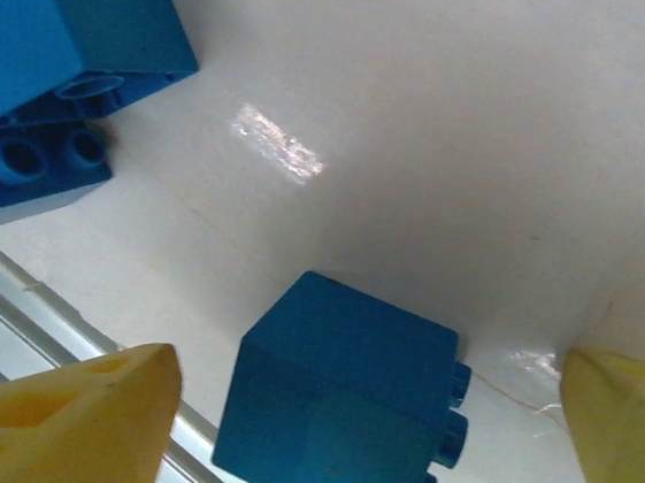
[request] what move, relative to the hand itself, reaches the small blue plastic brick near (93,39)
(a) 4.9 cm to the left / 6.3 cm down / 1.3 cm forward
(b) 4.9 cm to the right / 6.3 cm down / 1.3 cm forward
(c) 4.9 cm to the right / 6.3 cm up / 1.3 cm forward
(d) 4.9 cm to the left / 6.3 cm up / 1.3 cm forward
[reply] (d)
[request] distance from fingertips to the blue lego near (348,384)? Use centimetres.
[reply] 1.7 cm
